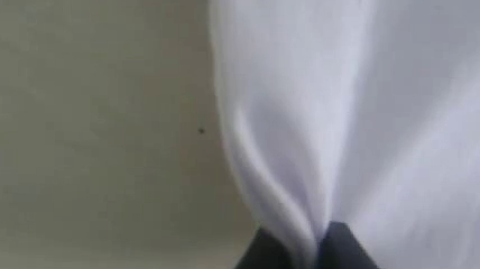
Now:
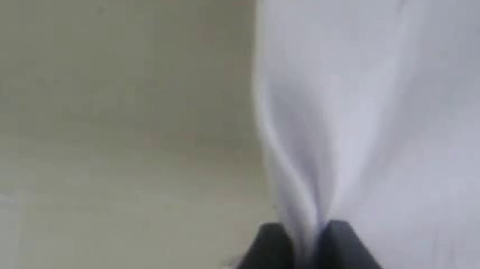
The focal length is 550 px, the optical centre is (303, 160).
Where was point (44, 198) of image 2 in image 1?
out of view
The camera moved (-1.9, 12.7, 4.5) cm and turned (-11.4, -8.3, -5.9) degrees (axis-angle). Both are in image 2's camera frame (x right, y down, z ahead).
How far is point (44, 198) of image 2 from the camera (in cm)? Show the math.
Same point in image 1: out of view, so can't triangulate
Depth by eye ≈ 15.4 cm
